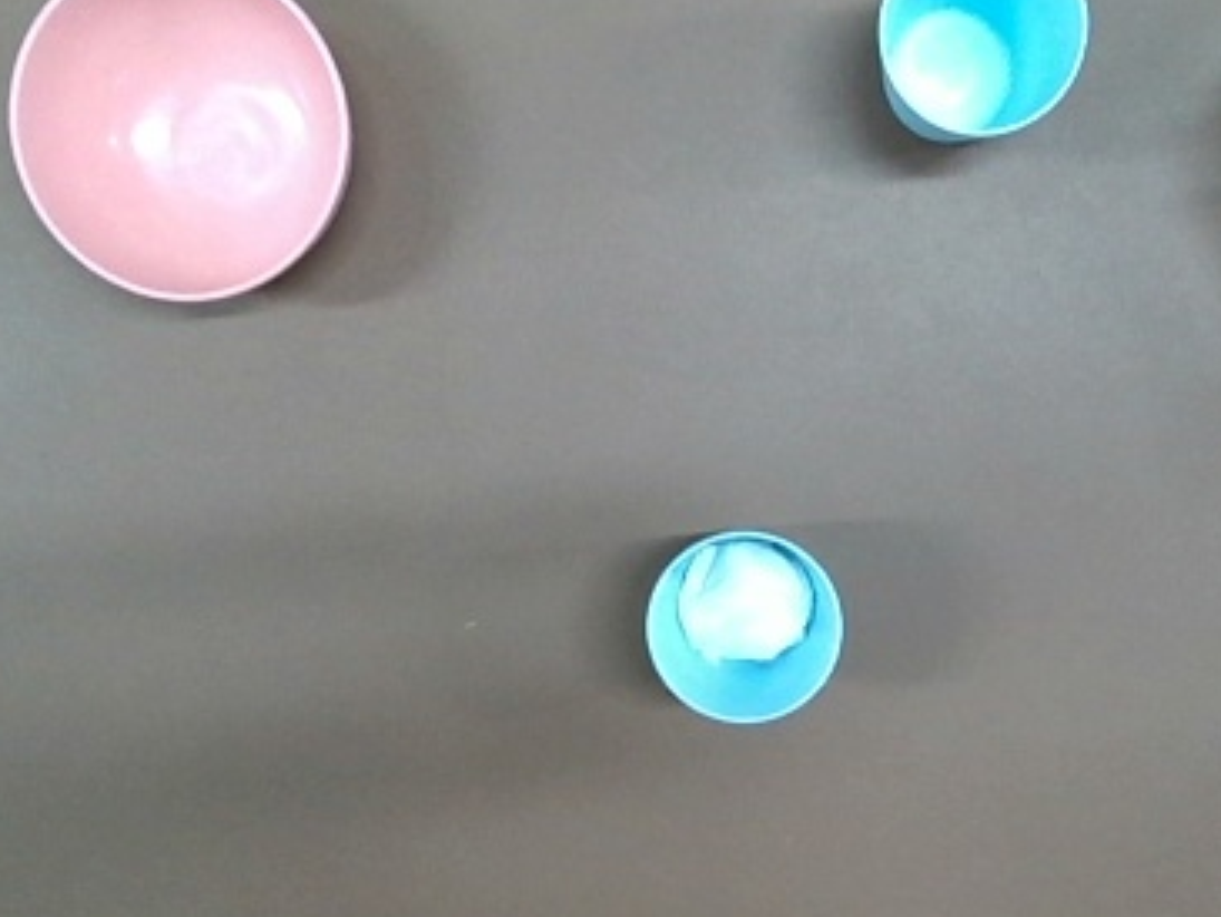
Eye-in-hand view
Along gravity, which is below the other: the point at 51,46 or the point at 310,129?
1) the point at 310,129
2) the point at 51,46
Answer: 1)
